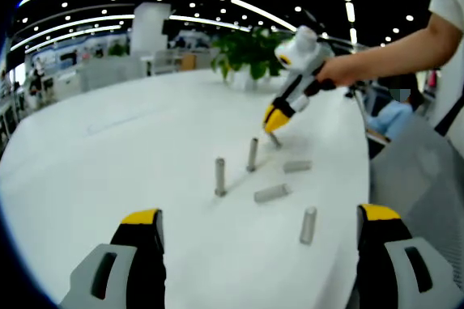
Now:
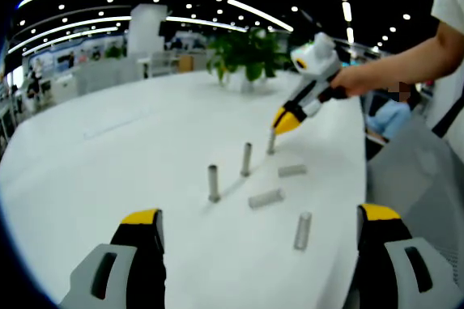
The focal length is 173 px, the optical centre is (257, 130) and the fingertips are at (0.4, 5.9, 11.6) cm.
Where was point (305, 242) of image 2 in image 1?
[310, 236]
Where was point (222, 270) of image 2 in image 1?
[227, 265]
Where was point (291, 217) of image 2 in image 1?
[296, 212]
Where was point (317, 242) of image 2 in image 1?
[322, 237]
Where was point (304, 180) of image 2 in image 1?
[309, 176]
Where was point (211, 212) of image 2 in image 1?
[216, 207]
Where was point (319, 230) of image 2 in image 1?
[324, 225]
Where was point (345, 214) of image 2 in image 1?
[348, 211]
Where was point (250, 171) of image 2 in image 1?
[256, 166]
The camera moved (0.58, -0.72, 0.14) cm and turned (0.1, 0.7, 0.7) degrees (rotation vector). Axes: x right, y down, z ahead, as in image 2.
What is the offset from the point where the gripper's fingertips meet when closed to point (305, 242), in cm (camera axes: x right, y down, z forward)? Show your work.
In image 1: (310, 236)
Lens distortion: too large to triangulate
Depth by eye: about 17.3 cm
Right of the camera: about 5.9 cm
Down from the camera: about 13.7 cm
Offset = (right, down, depth) - fingertips = (5.9, 13.7, 17.3) - (0.4, 5.9, 11.6) = (5.5, 7.8, 5.7) cm
Between the fingers? no
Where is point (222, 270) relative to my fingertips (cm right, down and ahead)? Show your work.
In image 1: (227, 265)
Lens distortion: too large to triangulate
Depth by eye: about 13.1 cm
Right of the camera: about -3.6 cm
Down from the camera: about 14.4 cm
Offset = (right, down, depth) - fingertips = (-3.6, 14.4, 13.1) - (0.4, 5.9, 11.6) = (-4.0, 8.5, 1.5) cm
Between the fingers? no
